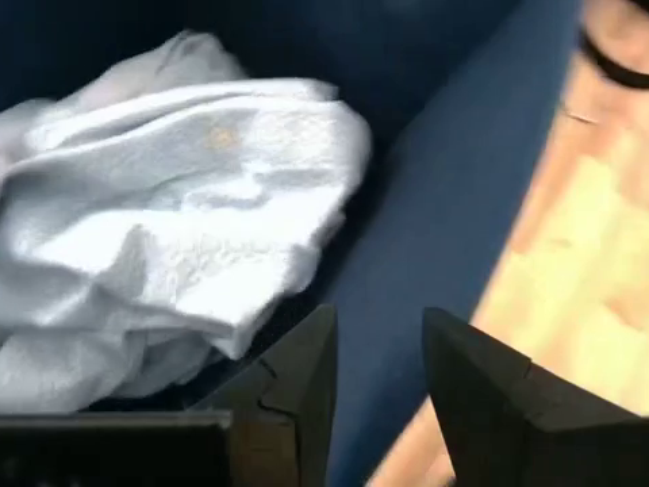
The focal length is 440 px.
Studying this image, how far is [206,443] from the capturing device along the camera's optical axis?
0.117 ft

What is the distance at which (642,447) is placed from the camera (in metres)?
0.037

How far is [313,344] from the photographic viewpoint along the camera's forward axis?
8.2 cm

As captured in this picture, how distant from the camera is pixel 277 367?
2.86 inches

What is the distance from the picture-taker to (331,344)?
8.9cm

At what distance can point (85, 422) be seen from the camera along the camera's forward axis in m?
0.036

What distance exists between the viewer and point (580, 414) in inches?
2.21

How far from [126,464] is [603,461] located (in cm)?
4.5

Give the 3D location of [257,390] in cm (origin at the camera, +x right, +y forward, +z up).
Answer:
(-1.0, 6.5, -2.2)

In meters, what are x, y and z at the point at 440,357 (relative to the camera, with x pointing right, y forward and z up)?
(0.024, 0.091, -0.024)

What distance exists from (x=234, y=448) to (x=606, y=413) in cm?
4.9

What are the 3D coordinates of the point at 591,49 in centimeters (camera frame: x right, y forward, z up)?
(36.5, 57.9, 26.5)

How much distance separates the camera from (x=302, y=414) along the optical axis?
63 millimetres

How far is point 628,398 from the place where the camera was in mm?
401
